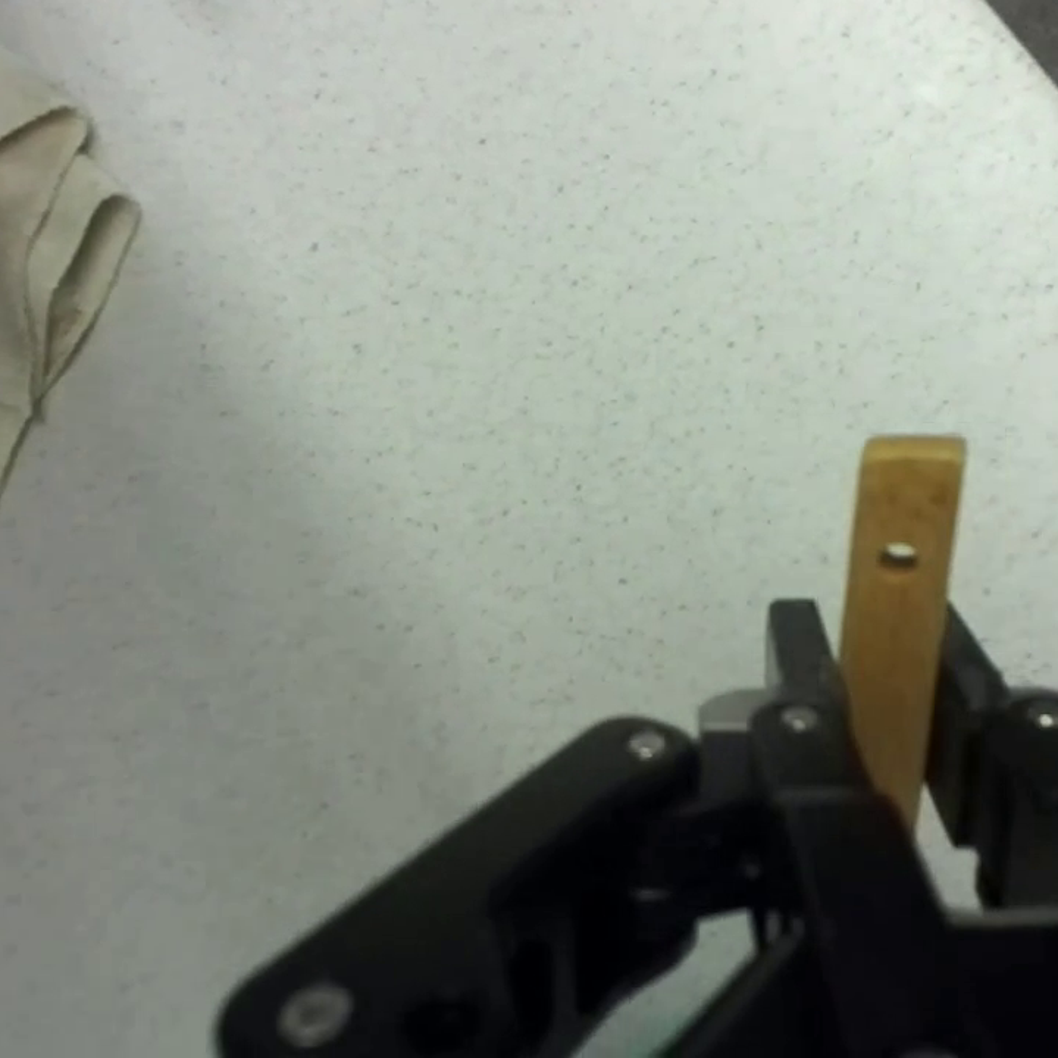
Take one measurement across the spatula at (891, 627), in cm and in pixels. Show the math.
Real span ~ 1.3 cm
Edge pixels: (840, 622), (946, 633)
Span in pixels = sqrt((946 - 840)**2 + (633 - 622)**2) = 107 px
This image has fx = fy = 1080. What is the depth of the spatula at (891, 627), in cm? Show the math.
Depth = focal length * real span / span in pixels = 1080 * 1.3 / 107 = 13.1 cm
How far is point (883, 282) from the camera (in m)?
0.317
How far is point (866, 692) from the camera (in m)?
0.142
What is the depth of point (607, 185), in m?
0.342
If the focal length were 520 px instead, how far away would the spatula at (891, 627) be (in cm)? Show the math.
Depth = focal length * real span / span in pixels = 520 * 1.3 / 107 = 6.3 cm
